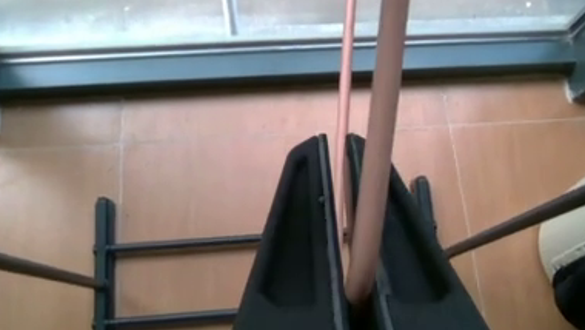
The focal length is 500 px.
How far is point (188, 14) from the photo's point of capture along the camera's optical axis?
1.19 m

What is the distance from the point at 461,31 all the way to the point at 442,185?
39.9cm

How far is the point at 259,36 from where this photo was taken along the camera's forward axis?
1.26m

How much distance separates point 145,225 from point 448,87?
830mm

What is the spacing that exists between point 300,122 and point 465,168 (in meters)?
0.42

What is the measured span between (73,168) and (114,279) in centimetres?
29.1

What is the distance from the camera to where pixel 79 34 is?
48.67 inches

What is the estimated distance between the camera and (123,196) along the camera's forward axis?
118.4 centimetres

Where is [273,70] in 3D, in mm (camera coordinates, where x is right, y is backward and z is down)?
(-48, -1235, -231)

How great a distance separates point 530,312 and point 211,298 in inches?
28.60

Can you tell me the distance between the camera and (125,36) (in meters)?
1.25

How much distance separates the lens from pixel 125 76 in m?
1.23

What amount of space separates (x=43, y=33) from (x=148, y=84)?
0.28 metres

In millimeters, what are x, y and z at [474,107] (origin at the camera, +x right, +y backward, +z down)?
(466, -1278, -147)

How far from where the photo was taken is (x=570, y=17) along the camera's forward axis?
4.134 feet

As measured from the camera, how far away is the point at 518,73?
4.261 feet

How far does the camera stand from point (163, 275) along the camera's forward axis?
1127mm

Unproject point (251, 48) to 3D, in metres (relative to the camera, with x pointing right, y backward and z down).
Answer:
(-0.103, -1.267, -0.291)
